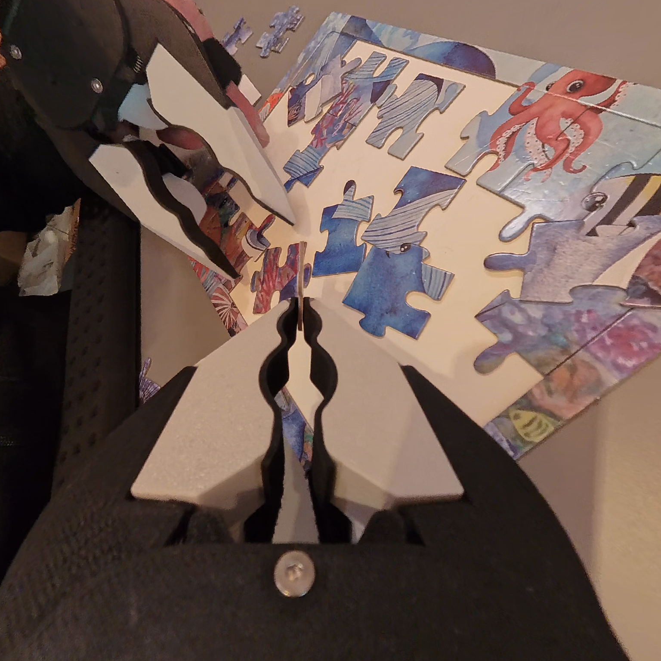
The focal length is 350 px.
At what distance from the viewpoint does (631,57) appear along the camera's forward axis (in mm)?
157

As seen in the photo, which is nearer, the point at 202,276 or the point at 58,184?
the point at 202,276

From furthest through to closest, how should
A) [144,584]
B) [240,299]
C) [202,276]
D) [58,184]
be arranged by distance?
[58,184]
[202,276]
[240,299]
[144,584]

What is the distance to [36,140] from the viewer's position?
0.303 meters

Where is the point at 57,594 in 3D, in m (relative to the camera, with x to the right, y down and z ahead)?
(-0.040, 0.038, 0.046)

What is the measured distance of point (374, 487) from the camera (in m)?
0.066

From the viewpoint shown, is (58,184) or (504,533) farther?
(58,184)

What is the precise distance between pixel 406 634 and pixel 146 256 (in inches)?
13.93

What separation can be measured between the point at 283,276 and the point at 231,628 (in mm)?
193

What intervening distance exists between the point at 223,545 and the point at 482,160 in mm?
191

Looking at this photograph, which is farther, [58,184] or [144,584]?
[58,184]

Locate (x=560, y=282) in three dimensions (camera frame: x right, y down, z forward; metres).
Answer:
(0.088, -0.018, 0.144)

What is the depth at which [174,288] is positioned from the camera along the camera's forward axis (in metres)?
0.282

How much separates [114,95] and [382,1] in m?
0.195

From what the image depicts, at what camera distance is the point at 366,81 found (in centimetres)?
23.3

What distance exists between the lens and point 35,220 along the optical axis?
1.210 ft

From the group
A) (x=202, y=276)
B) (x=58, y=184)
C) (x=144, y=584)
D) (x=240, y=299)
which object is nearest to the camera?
(x=144, y=584)

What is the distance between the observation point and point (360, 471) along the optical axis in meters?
0.068

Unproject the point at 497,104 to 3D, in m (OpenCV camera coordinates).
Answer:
(0.080, -0.111, 0.181)

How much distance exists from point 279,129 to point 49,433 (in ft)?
1.014

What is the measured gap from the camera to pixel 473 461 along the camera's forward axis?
73 mm

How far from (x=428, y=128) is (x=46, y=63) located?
0.199 meters

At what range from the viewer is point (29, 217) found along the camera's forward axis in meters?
0.359
